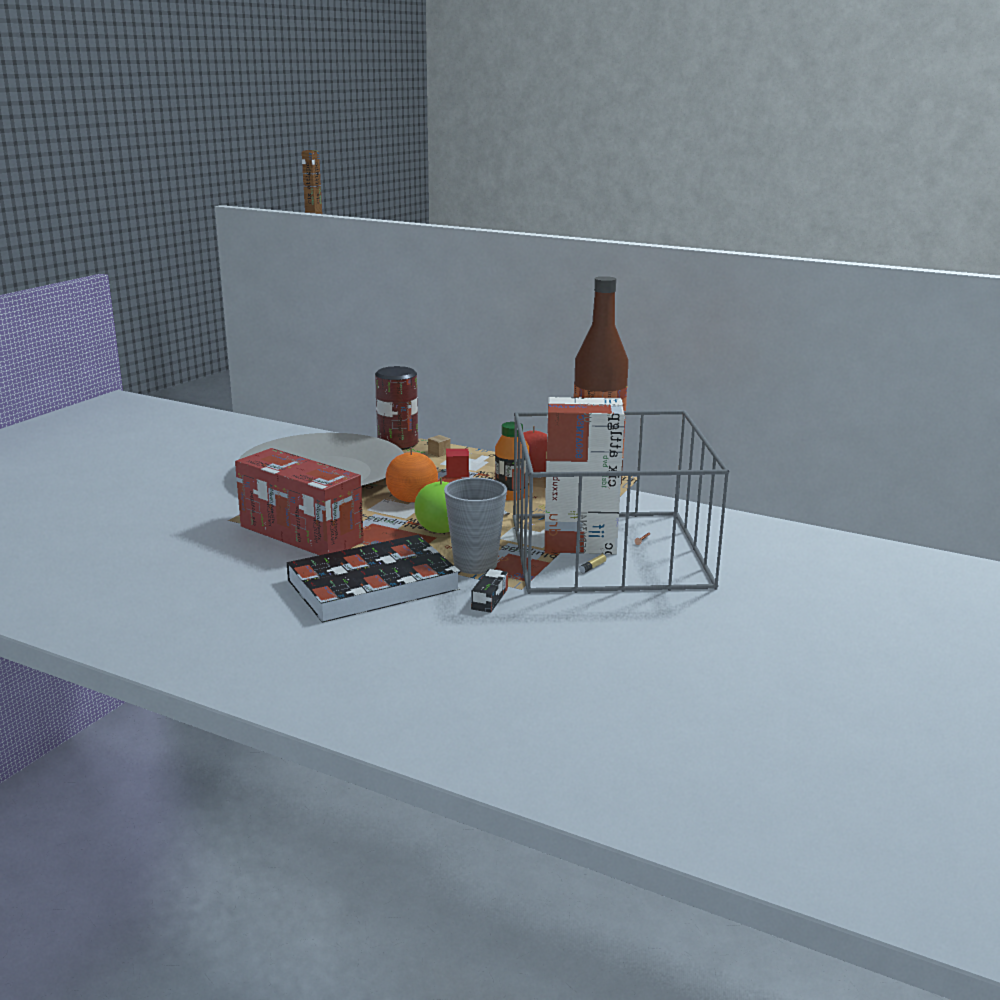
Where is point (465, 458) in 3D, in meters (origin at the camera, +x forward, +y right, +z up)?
(1.615, -0.051, 0.062)

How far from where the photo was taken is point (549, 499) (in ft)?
4.452

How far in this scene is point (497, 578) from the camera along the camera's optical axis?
1263 mm

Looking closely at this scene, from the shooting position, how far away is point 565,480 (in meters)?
1.346

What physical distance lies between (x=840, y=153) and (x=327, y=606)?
3.650 m

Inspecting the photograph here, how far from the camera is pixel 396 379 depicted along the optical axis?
168.5cm

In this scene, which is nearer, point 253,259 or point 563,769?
point 563,769

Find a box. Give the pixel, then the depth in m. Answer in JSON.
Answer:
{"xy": [489, 590], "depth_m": 1.234}

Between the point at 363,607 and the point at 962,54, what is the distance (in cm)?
361.4

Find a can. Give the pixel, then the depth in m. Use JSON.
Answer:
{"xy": [397, 406], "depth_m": 1.701}

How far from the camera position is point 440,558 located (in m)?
1.310

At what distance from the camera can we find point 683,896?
0.855 metres

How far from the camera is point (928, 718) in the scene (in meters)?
1.048

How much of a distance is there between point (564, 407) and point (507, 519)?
217 millimetres

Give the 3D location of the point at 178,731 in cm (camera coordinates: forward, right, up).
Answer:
(210.7, -62.3, -44.8)

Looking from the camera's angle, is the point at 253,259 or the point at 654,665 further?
the point at 253,259

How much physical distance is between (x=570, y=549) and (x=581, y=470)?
108mm

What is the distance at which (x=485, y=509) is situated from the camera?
128.6 centimetres

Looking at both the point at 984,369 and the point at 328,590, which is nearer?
the point at 328,590
